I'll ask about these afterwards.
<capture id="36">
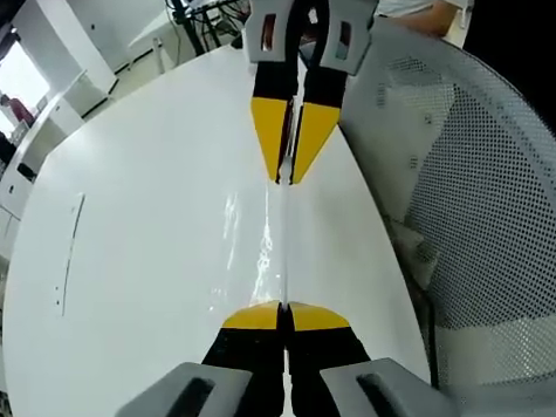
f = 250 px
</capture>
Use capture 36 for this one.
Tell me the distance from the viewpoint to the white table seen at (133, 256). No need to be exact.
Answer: approx. 34 centimeters
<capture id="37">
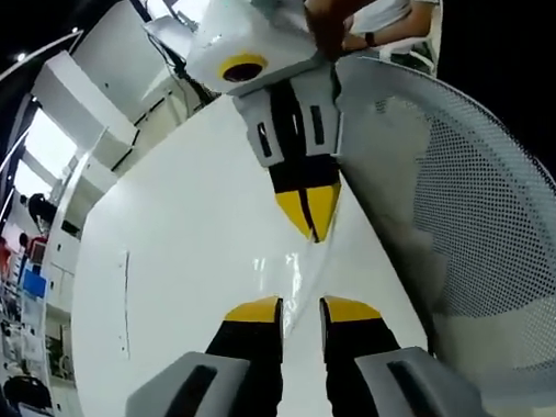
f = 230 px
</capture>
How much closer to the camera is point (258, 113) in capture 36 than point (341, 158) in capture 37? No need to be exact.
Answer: 21 centimeters
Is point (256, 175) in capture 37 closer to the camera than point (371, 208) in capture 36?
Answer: nope
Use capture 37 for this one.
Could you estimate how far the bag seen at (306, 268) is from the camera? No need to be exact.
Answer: approx. 31 centimeters
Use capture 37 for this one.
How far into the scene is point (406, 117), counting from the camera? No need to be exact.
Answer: approx. 22 centimeters
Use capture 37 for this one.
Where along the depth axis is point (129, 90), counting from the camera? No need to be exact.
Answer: approx. 347 centimeters
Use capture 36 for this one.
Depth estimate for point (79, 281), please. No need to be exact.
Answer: approx. 35 centimeters
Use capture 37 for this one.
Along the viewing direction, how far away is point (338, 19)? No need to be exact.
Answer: approx. 15 centimeters
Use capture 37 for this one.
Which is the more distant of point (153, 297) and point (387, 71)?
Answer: point (153, 297)
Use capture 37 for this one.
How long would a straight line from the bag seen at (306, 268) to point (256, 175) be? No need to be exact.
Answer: approx. 21 centimeters
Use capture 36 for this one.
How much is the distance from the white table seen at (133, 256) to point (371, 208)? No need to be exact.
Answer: approx. 35 centimeters
